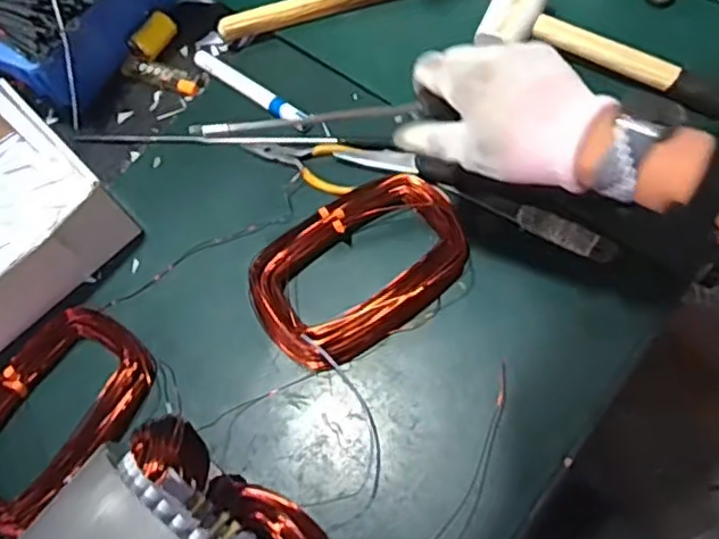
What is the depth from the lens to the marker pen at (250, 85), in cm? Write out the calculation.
Edge pixels: (195, 52), (298, 120)
True span parallel to the image plane ≈ 11.9 cm
Span in the image = √((298 − 195)² + (120 − 52)²) = 123 px
Focal length ≈ 690 px
Distance from the camera = focal length × true span / span in the image = 690 × 11.9 / 123 = 66.8 cm
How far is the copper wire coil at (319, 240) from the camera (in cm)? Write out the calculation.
Edge pixels: (266, 333), (451, 204)
True span parallel to the image plane ≈ 18.5 cm
Span in the image = √((451 − 266)² + (333 − 204)²) = 226 px
Distance from the camera = focal length × true span / span in the image = 690 × 18.5 / 226 = 56.5 cm
